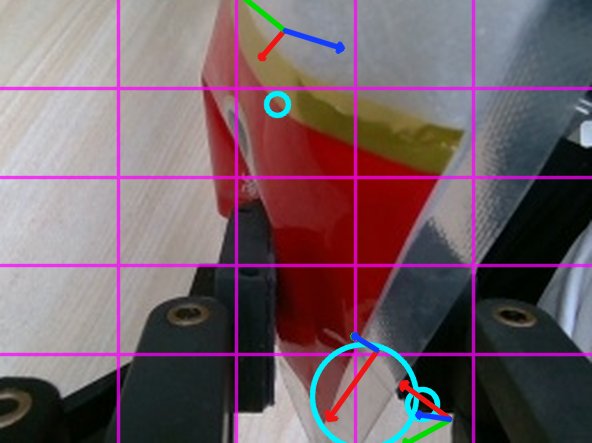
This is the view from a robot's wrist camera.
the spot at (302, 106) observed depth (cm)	8
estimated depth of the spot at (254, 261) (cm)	9
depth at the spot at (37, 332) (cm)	18
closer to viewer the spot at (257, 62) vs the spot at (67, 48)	spot at (257, 62)
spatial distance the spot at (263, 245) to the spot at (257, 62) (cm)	3
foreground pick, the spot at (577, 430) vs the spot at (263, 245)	spot at (577, 430)
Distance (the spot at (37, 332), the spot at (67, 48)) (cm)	13
